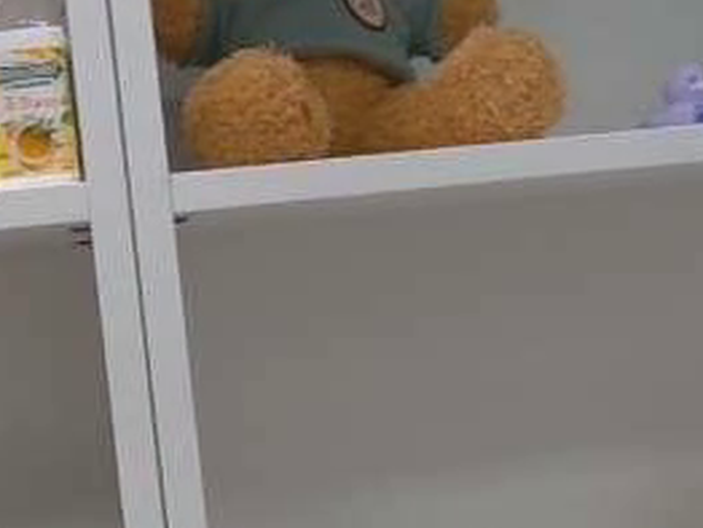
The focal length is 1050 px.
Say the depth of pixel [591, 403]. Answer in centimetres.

78.3 centimetres

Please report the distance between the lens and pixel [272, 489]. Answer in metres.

0.727 metres

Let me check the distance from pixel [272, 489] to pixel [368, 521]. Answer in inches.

2.9 inches

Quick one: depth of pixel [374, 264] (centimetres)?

74.8 centimetres

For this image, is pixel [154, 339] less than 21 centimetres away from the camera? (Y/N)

N

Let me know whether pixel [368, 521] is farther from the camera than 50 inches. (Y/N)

N

